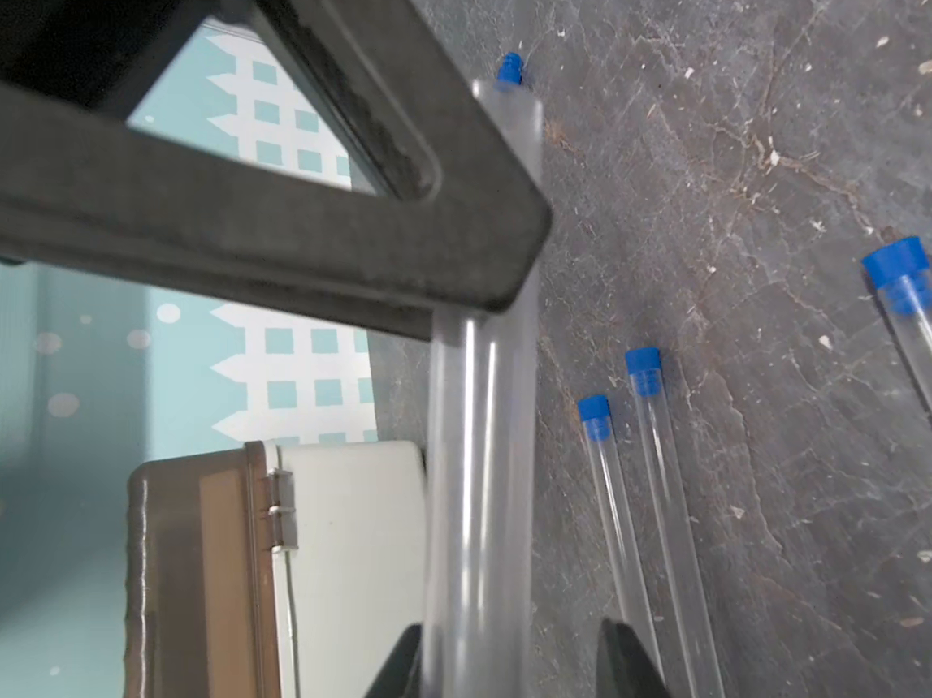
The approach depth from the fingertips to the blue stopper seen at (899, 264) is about 10 centimetres.
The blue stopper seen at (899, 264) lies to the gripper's right.
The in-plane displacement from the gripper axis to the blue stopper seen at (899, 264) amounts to 12 centimetres right and 3 centimetres up.
